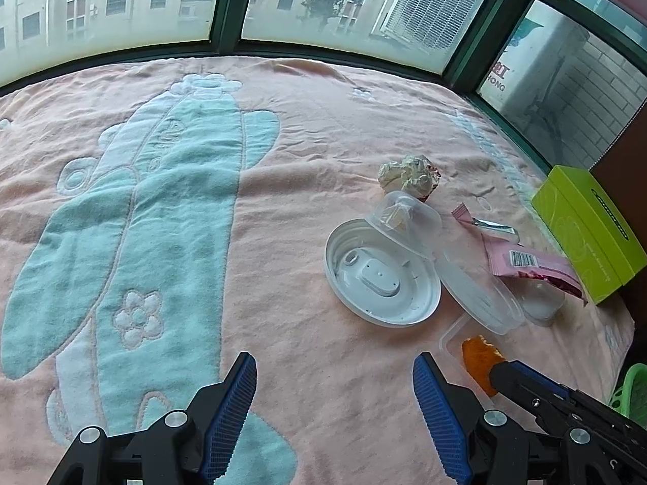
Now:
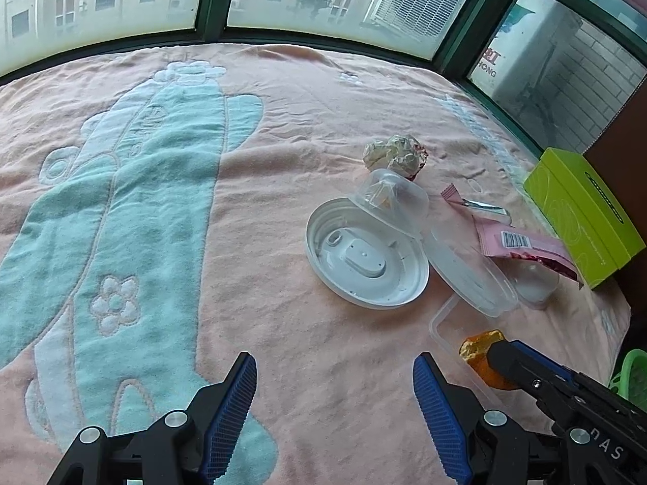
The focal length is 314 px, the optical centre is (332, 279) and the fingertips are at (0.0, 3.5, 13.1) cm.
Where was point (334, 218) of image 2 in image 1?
[351, 239]
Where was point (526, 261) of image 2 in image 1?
[532, 279]
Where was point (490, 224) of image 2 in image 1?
[498, 243]
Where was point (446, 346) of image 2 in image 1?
[454, 362]
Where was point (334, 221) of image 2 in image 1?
[351, 241]
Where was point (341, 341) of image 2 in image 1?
[357, 358]
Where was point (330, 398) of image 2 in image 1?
[347, 412]
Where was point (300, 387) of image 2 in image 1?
[318, 401]
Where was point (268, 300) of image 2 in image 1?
[288, 318]
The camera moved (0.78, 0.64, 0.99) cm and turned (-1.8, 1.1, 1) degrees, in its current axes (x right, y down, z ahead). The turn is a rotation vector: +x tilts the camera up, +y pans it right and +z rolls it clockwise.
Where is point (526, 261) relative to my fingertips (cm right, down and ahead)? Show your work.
Same point in image 1: (532, 279)
Lens distortion: too large to triangulate
Depth ≈ 26.6 cm
Right of the camera ≈ 19.1 cm
Down from the camera ≈ -1.8 cm
From the fingertips = (right, down, depth) − fingertips = (19.1, -1.8, 26.6) − (0.0, 3.5, 13.1) = (19.1, -5.3, 13.5) cm
Between the fingers? no
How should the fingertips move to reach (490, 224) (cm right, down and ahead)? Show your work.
Same point in image 1: (498, 243)
Lens distortion: too large to triangulate
Depth ≈ 30.0 cm
Right of the camera ≈ 16.8 cm
Down from the camera ≈ -5.8 cm
From the fingertips = (right, down, depth) − fingertips = (16.8, -5.8, 30.0) − (0.0, 3.5, 13.1) = (16.8, -9.3, 16.9) cm
Between the fingers? no
